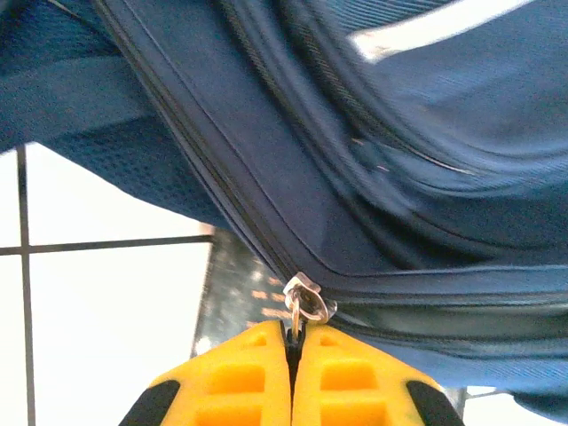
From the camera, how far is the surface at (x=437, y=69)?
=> 193 millimetres
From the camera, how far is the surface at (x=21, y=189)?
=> 160 millimetres
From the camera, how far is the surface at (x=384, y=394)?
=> 60 millimetres
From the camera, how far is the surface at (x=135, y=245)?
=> 168 millimetres
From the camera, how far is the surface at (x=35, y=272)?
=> 160 millimetres
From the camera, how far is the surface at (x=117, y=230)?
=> 166 millimetres
